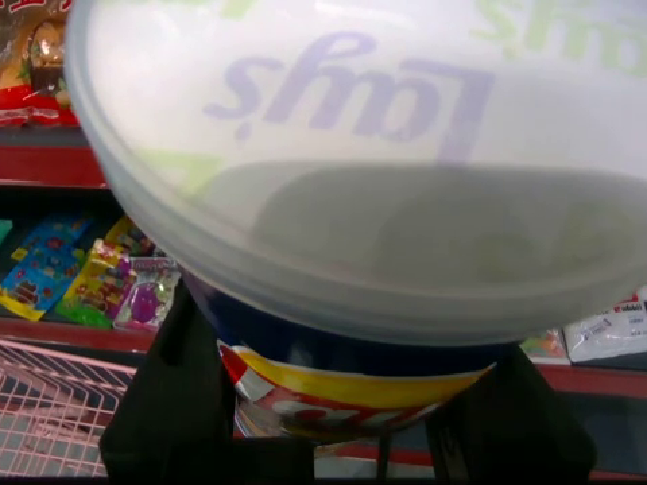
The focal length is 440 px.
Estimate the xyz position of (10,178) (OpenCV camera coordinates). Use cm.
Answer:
(-31.7, -6.5, 41.9)

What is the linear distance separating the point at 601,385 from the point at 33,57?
870 mm

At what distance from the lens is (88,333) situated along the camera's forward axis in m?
0.717

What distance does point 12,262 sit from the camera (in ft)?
2.564

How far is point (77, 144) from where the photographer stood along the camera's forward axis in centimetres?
40.5

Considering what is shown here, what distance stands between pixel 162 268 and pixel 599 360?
72.0 cm

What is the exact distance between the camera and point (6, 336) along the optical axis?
73.1 centimetres

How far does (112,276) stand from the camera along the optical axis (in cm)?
76.5

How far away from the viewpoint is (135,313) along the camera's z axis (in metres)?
0.724

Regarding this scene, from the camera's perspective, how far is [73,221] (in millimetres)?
837

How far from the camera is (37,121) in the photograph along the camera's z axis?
41.6 centimetres

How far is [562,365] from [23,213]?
1.017 meters

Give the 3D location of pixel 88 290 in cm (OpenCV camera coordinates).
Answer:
(-41.8, 8.5, 74.8)

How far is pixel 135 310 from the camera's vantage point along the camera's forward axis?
2.383 feet

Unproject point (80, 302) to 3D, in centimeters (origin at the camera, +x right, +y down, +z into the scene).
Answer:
(-42.5, 10.5, 73.3)
